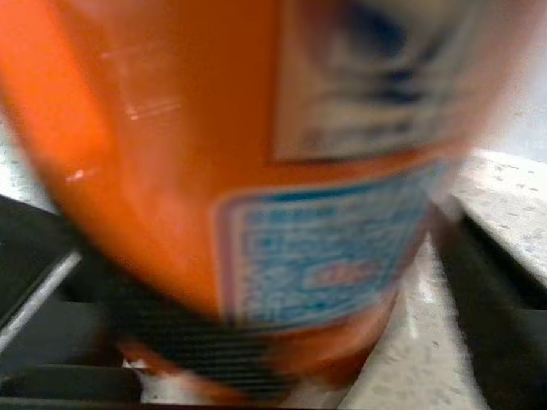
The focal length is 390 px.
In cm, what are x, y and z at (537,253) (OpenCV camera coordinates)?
(10.8, 2.0, 16.3)

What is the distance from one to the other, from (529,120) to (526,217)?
0.132 ft

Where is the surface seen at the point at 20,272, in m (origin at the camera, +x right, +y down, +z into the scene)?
(-0.094, 0.025, 0.141)

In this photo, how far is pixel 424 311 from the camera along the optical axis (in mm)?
139

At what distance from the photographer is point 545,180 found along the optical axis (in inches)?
6.67

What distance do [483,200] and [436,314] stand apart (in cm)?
6.5

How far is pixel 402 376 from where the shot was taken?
12.4cm

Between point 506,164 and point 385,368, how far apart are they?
0.106 meters

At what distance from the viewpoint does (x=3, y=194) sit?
169 mm

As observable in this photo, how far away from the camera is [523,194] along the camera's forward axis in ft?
0.569

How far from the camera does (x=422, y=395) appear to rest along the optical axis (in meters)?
0.120

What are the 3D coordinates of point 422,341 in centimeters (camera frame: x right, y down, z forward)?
(4.9, 4.5, 13.1)

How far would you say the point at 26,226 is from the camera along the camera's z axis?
15.7 cm

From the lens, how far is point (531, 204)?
0.171 metres

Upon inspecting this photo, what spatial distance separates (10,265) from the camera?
143mm
